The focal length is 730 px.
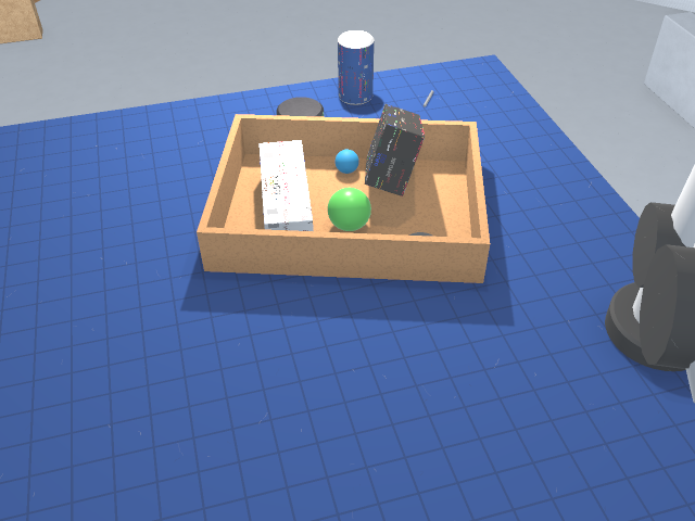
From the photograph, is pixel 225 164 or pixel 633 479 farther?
pixel 225 164

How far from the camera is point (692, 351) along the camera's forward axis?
1.862 ft

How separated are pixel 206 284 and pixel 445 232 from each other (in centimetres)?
36.4

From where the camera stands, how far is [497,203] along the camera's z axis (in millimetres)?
1157

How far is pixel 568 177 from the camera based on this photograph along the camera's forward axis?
3.955 feet

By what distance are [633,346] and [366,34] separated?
0.737 metres

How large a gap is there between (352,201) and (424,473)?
41.7 centimetres

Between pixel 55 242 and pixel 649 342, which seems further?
pixel 55 242

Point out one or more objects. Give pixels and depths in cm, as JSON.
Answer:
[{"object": "ball", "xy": [346, 161], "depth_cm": 118.3}, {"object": "can", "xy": [355, 67], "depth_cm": 131.5}, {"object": "box", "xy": [394, 150], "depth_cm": 104.8}]

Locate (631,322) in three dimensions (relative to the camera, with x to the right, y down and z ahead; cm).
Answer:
(36.2, 8.0, 92.5)

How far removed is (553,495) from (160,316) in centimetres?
54.7

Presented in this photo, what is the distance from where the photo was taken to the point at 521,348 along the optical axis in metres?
0.940

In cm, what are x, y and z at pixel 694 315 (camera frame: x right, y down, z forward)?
(26.6, 4.2, 55.7)

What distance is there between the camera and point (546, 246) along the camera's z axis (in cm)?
108.2

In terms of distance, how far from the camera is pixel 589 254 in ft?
3.509

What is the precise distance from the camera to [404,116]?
3.704 feet

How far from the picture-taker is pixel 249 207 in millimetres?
1148

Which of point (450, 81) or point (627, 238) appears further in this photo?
point (450, 81)
